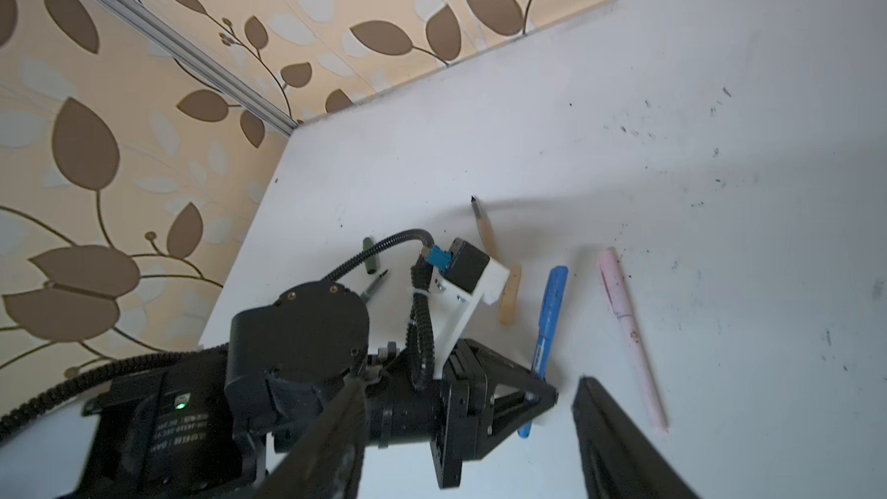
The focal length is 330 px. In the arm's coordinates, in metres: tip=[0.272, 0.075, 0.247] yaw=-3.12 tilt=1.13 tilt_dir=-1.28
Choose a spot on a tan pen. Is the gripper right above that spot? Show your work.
Tan pen: at (507, 312)
Where the gripper would land: (611, 429)
Offset right in the picture ≈ -0.079 m
Offset up in the picture ≈ 0.099 m
Picture right, in the arm's axes = (cos(yaw), sin(yaw)) = (cos(-3.12), sin(-3.12)) = (-1.000, -0.022)
Picture up, in the arm's axes = (-sin(yaw), cos(yaw)) = (0.022, -1.000)
Move = offset right × picture right + offset up × picture up = -0.079 × (-1.000, -0.022) + 0.099 × (0.022, -1.000) = (0.081, -0.097) m
Goal = tip + move = (0.272, 0.075) + (0.081, -0.097) = (0.353, -0.022) m
Length of the move = √(0.081² + (-0.097)²) = 0.126 m
Lined up (within 0.02 m)? 0.126 ≥ 0.02, so no
